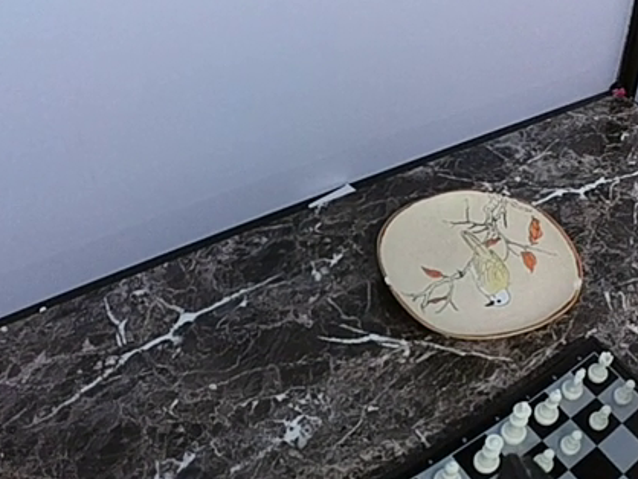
Please tell me the depth of the spot at column 399, row 93 as seen from the camera.
60.0 centimeters
Distance, the spot at column 106, row 257 to the spot at column 377, row 340?
30.8 centimeters
Which has more distance from the camera: the spot at column 209, row 261 or the spot at column 20, row 20?
the spot at column 209, row 261
